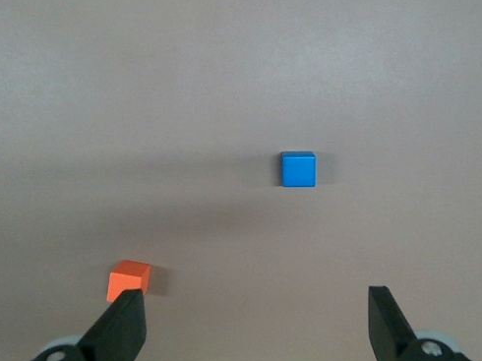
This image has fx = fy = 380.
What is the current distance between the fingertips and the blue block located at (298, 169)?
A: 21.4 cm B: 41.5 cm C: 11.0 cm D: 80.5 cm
B
